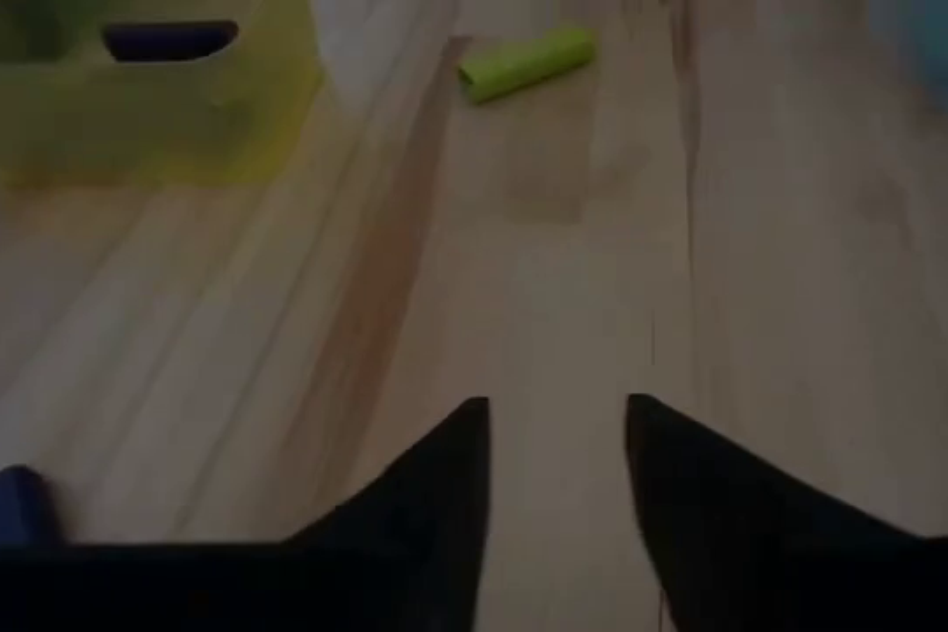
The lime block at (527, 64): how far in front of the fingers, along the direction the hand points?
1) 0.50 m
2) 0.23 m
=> 2)
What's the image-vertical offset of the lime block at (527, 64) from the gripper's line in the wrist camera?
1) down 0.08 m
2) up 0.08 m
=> 2)
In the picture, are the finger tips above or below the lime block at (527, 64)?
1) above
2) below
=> 2)
